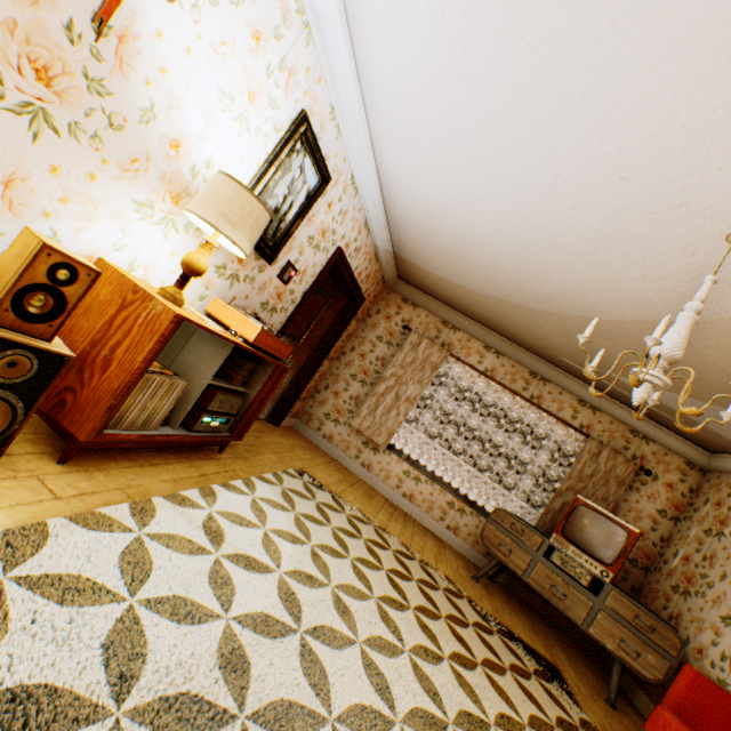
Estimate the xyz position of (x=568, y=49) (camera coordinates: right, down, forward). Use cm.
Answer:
(103, -161, 187)

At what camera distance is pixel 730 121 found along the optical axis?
173 centimetres

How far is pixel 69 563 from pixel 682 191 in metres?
3.54

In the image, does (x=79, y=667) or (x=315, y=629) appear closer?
(x=79, y=667)

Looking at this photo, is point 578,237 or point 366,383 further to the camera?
point 366,383

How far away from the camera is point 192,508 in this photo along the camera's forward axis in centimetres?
221

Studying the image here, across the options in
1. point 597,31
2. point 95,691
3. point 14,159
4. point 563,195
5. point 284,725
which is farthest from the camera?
point 563,195

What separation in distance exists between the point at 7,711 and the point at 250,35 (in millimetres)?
3020

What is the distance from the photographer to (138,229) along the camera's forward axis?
7.16 feet

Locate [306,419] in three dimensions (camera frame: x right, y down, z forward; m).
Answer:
(-1.02, 0.94, 6.34)

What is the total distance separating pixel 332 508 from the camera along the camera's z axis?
3734 mm

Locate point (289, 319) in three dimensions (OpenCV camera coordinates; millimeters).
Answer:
(-875, -533, 4211)

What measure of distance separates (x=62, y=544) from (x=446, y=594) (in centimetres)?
322

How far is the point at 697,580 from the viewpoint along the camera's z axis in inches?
168

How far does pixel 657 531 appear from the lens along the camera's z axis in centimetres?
515

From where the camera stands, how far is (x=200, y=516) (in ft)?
7.08

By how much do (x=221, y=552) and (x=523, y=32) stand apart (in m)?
3.19

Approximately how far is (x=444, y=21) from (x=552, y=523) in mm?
5803

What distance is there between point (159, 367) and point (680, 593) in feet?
20.0

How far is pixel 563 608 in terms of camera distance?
4027mm

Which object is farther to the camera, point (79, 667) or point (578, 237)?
point (578, 237)

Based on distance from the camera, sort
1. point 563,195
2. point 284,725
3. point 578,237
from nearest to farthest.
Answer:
point 284,725
point 563,195
point 578,237

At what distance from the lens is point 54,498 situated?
1.65 metres
